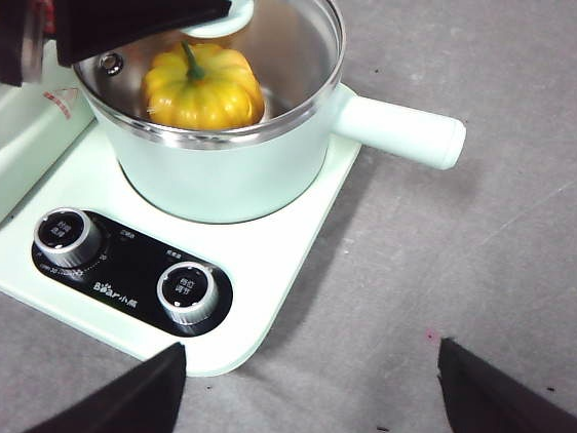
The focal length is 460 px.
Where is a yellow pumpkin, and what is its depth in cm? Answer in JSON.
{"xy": [201, 86], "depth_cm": 30.4}
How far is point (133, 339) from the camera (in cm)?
27.5
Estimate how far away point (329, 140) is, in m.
0.318
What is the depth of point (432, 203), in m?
0.400
